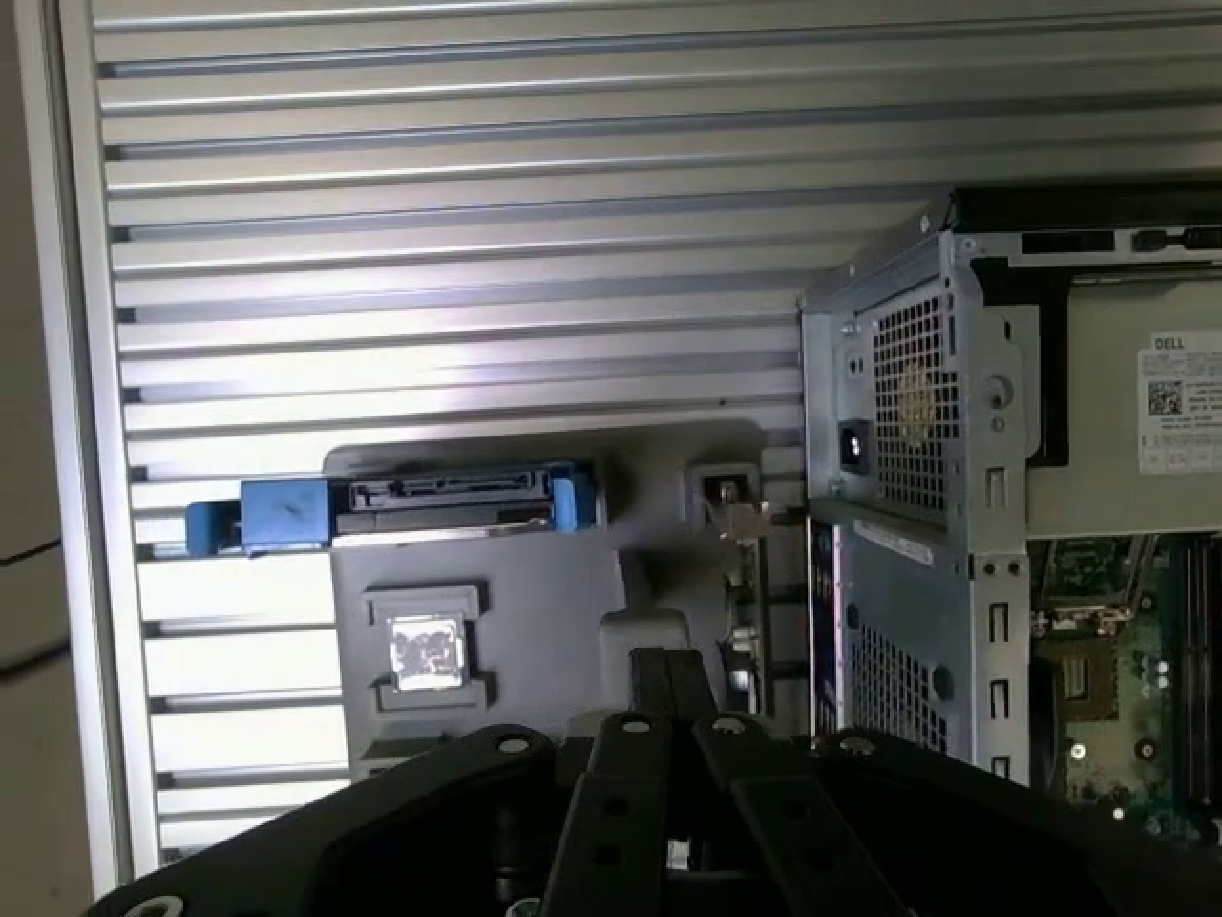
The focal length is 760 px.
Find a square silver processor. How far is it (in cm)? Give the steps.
Position in the image: (426, 644)
Opposite edges: (390, 654), (466, 654)
Size in the image = 466 - 390 = 76 px
Actual size ≈ 3.6 cm
Distance = focal length * actual size / size in the image = 760 * 3.6 / 76 = 36.0 cm
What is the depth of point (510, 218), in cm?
37.3
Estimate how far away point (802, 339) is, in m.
0.369
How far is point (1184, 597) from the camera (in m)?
0.369
